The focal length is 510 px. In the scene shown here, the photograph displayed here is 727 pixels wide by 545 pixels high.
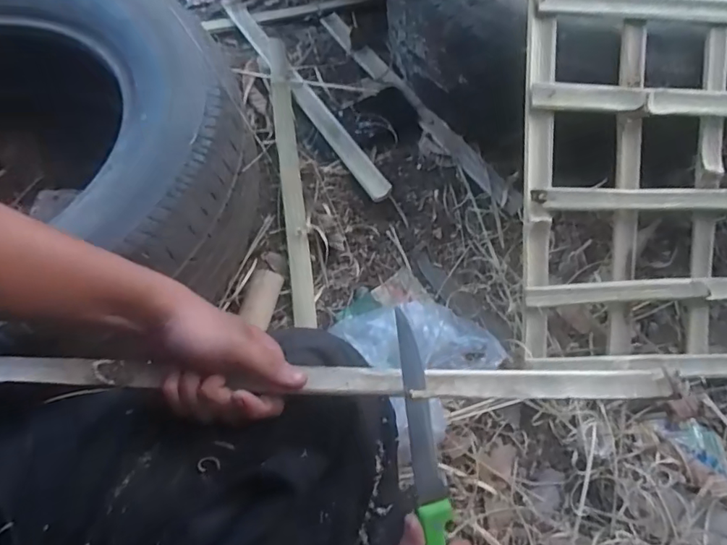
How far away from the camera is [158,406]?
0.412 metres

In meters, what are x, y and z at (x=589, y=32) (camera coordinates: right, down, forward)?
(0.255, -0.271, 0.560)

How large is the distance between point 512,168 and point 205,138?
412 millimetres

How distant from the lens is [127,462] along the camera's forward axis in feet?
1.274

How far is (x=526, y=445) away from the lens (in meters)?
0.558

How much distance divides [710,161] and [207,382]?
1.851ft

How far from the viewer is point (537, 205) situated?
21.28 inches

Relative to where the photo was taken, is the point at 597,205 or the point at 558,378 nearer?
the point at 558,378

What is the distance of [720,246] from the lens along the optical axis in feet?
2.180

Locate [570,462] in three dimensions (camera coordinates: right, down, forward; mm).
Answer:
(228, 210, 548)

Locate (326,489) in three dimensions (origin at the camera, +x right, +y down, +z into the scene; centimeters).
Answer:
(-2.5, 15.2, 36.2)

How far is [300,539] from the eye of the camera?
0.361m

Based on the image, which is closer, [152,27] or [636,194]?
[636,194]

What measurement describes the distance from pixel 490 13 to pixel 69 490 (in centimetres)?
62.4

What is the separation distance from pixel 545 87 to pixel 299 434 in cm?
42.8

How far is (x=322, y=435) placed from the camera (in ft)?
1.236

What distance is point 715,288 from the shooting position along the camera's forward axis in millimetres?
558

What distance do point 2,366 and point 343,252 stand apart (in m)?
0.379

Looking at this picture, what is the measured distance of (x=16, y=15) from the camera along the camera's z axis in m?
0.670

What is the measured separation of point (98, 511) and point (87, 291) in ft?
0.514

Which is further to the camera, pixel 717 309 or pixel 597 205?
pixel 717 309

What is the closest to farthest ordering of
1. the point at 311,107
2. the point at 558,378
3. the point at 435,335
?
the point at 558,378
the point at 435,335
the point at 311,107

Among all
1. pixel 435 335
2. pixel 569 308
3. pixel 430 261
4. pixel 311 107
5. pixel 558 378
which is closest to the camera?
pixel 558 378
